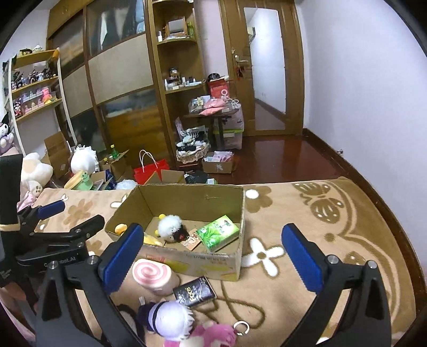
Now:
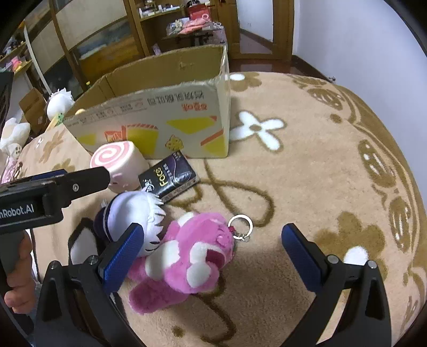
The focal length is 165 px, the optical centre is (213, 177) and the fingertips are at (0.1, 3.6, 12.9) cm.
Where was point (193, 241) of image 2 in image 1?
[212, 339]
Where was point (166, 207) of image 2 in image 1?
[193, 312]
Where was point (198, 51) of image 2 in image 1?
[222, 189]
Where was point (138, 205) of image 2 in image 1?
[177, 315]
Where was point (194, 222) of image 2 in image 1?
[214, 329]
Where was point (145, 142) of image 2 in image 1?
[178, 267]
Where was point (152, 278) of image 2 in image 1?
out of view
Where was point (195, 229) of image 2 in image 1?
[214, 333]
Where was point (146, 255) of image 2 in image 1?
[181, 340]
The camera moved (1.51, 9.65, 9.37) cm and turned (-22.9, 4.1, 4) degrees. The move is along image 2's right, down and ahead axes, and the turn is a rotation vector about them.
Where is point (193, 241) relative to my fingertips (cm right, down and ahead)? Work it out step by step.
Same point in image 1: (212, 339)
Lens distortion: too large to triangulate
Estimated depth ≈ 11.8 cm
Right of the camera ≈ -1.5 cm
Down from the camera ≈ 4.9 cm
Offset = (right, down, depth) - fingertips = (-1.5, 4.9, 11.8) - (0.1, 3.6, 12.9) = (-1.6, 1.3, -1.1) cm
Between the fingers? yes
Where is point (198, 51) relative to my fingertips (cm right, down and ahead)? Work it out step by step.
Same point in image 1: (222, 189)
Lens distortion: too large to triangulate
Estimated depth ≈ 20.4 cm
Right of the camera ≈ -2.3 cm
Down from the camera ≈ -19.8 cm
Offset = (right, down, depth) - fingertips = (-2.3, -19.8, 20.4) - (0.1, 3.6, 12.9) = (-2.4, -23.4, 7.5) cm
Between the fingers? no
